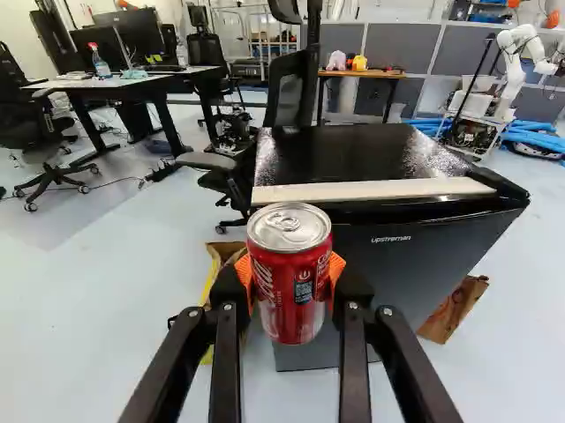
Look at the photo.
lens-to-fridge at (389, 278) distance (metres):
0.46
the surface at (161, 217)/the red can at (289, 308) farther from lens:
surface at (161, 217)
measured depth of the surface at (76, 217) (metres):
1.64
